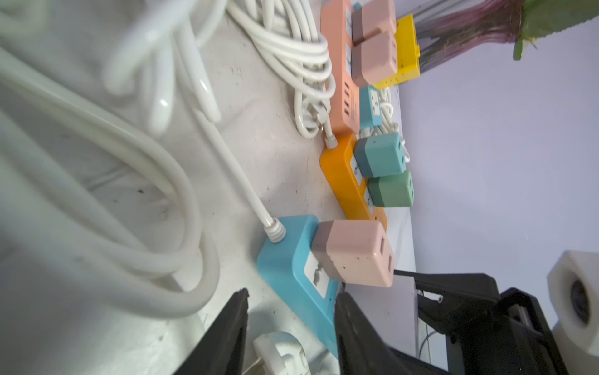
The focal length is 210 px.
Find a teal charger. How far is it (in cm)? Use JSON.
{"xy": [379, 155], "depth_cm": 23.0}
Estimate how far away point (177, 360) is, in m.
0.116
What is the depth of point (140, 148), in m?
0.104
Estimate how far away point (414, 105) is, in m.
0.611
